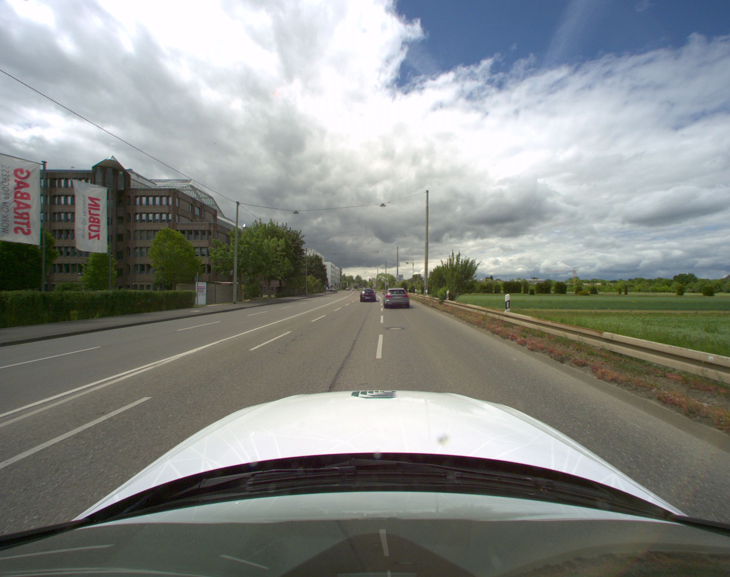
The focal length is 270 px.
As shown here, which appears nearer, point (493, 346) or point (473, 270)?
point (493, 346)

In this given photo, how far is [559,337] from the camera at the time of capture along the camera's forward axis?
5875 mm

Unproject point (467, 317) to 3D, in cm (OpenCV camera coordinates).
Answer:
(375, 118, 1050)

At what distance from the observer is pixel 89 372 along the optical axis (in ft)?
16.8

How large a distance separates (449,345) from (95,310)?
18.2 m

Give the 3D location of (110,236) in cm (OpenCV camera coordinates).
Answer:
(-1597, -307, 1680)

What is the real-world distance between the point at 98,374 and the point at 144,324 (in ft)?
32.3

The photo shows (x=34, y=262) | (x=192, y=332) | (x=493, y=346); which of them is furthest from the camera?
(x=34, y=262)

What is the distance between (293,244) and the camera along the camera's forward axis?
182 ft

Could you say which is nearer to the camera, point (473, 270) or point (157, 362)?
point (157, 362)

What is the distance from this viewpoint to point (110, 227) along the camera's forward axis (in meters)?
16.7

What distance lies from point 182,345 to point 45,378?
108 inches

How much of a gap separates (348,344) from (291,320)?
6.51 m

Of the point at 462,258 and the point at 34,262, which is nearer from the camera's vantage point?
the point at 462,258

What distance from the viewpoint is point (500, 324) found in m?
8.41

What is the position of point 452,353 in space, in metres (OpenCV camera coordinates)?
(1.85, 1.47, 6.13)

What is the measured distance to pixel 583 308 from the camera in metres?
39.1

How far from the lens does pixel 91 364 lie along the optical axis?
5732mm

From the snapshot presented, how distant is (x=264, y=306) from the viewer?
992 inches

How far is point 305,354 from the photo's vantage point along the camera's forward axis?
6398mm

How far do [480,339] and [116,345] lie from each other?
1034cm

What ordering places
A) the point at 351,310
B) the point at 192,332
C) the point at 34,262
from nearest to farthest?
the point at 192,332 < the point at 351,310 < the point at 34,262

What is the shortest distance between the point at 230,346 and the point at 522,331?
24.8 feet
